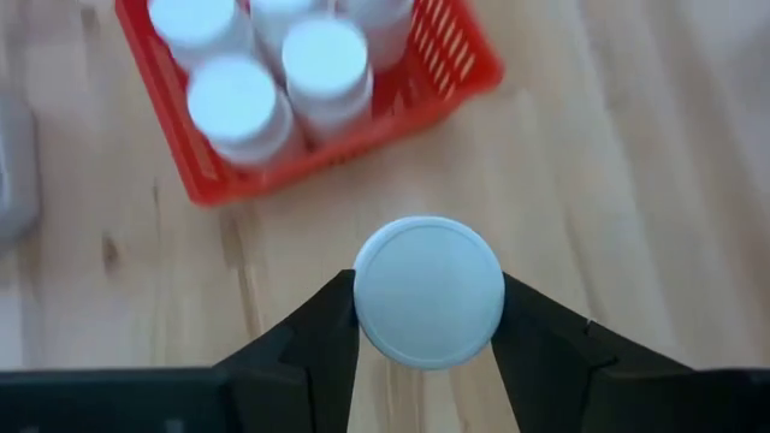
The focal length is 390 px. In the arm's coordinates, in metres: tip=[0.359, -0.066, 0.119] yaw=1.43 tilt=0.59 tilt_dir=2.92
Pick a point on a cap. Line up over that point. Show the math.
Cap: pixel (428, 284)
Going straight down, the gripper lands at: (424, 288)
Error right in the picture ≈ -0.002 m
Error up in the picture ≈ 0.000 m
Picture right, in the arm's axes = (cos(yaw), sin(yaw)) = (cos(1.43), sin(1.43)) = (0.140, 0.990)
Picture up, in the arm's axes = (-sin(yaw), cos(yaw)) = (-0.990, 0.140)
Move = error right × picture right + error up × picture up = -0.002 × (0.140, 0.990) + 0.000 × (-0.990, 0.140) = (0.000, -0.002) m
Goal = tip + move = (0.359, -0.066) + (0.000, -0.002) = (0.359, -0.068) m
Length of the move = √(0.000² + (-0.002)²) = 0.002 m
Lined up already (within 0.02 m)? 0.002 < 0.02, so yes
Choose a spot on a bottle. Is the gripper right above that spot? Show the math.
Bottle: pixel (238, 107)
Going straight down, the gripper lands at: (424, 288)
Error right in the picture ≈ -0.070 m
Error up in the picture ≈ 0.077 m
Picture right, in the arm's axes = (cos(yaw), sin(yaw)) = (cos(1.43), sin(1.43)) = (0.140, 0.990)
Picture up, in the arm's axes = (-sin(yaw), cos(yaw)) = (-0.990, 0.140)
Move = error right × picture right + error up × picture up = -0.070 × (0.140, 0.990) + 0.077 × (-0.990, 0.140) = (-0.086, -0.059) m
Goal = tip + move = (0.359, -0.066) + (-0.086, -0.059) = (0.273, -0.125) m
Length of the move = √((-0.086)² + (-0.059)²) = 0.104 m
Lined up (within 0.02 m)? 0.104 ≥ 0.02, so no
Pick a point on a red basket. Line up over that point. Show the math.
Red basket: pixel (448, 70)
Going straight down, the gripper lands at: (424, 288)
Error right in the picture ≈ 0.027 m
Error up in the picture ≈ 0.128 m
Picture right, in the arm's axes = (cos(yaw), sin(yaw)) = (cos(1.43), sin(1.43)) = (0.140, 0.990)
Picture up, in the arm's axes = (-sin(yaw), cos(yaw)) = (-0.990, 0.140)
Move = error right × picture right + error up × picture up = 0.027 × (0.140, 0.990) + 0.128 × (-0.990, 0.140) = (-0.123, 0.045) m
Goal = tip + move = (0.359, -0.066) + (-0.123, 0.045) = (0.236, -0.021) m
Length of the move = √((-0.123)² + 0.045²) = 0.131 m
Lined up already (within 0.02 m)? 0.131 ≥ 0.02, so no
